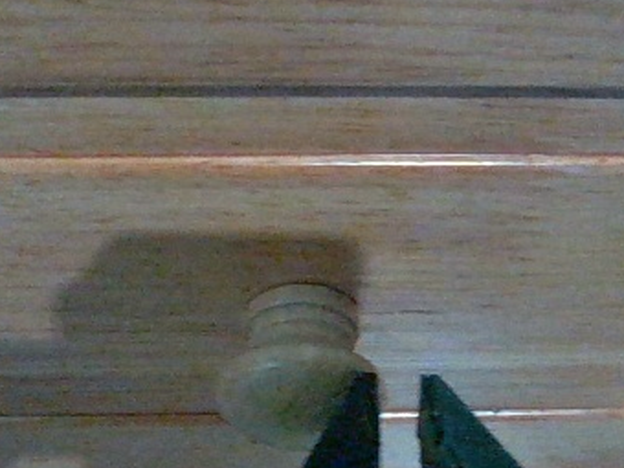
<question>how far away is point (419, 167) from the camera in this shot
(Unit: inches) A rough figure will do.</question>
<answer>about 3 inches</answer>
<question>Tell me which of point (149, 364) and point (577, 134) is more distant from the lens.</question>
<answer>point (149, 364)</answer>
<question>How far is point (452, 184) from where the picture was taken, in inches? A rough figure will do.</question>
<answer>about 3 inches</answer>
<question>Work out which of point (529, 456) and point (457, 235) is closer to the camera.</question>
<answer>point (457, 235)</answer>
